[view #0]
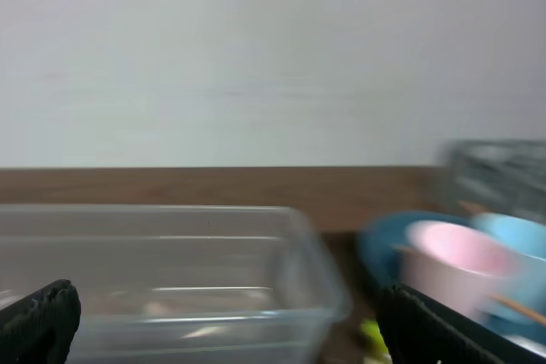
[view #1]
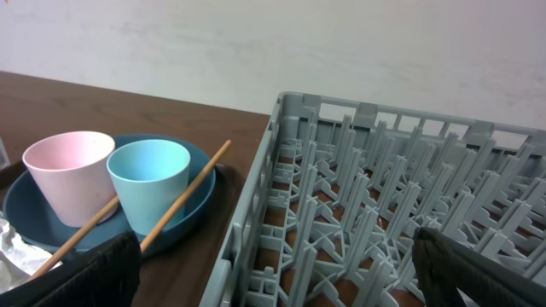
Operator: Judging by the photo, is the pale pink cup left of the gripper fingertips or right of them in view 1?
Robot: left
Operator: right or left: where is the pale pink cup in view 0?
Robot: right
